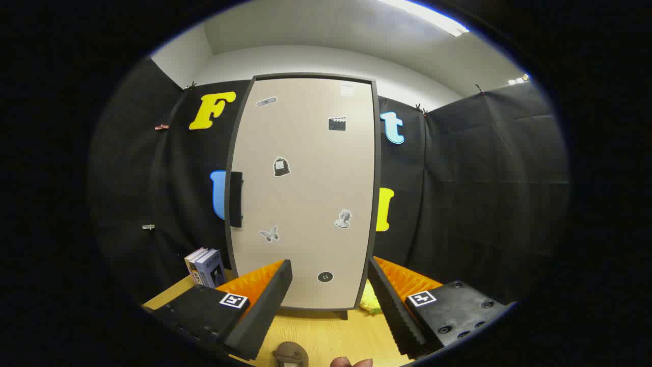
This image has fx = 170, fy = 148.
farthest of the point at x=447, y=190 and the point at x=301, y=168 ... the point at x=447, y=190
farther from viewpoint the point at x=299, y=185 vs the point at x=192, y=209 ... the point at x=192, y=209
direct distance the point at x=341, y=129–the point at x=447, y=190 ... 87.6 centimetres
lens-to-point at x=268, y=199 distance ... 36.5 centimetres
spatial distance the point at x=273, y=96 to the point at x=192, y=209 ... 79.8 centimetres
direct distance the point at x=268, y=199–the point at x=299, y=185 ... 8.1 centimetres
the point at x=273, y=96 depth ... 36.1 centimetres
